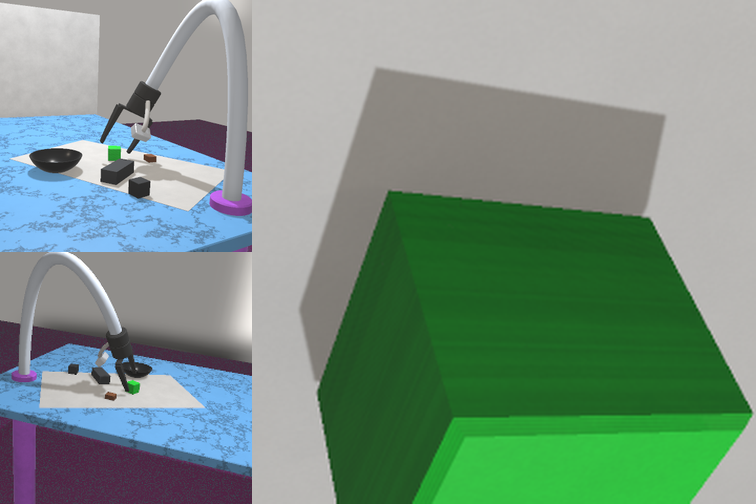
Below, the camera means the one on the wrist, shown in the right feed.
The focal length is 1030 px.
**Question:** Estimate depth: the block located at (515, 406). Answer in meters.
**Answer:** 0.111 m

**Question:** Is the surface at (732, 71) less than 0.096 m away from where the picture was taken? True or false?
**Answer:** False

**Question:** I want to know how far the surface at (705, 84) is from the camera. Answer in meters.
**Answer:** 0.135 m

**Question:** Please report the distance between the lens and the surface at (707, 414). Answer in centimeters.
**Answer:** 12.0 cm

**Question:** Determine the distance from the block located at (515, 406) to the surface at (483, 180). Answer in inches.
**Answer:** 1.4 in

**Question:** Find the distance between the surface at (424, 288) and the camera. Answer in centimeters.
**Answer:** 12.0 cm

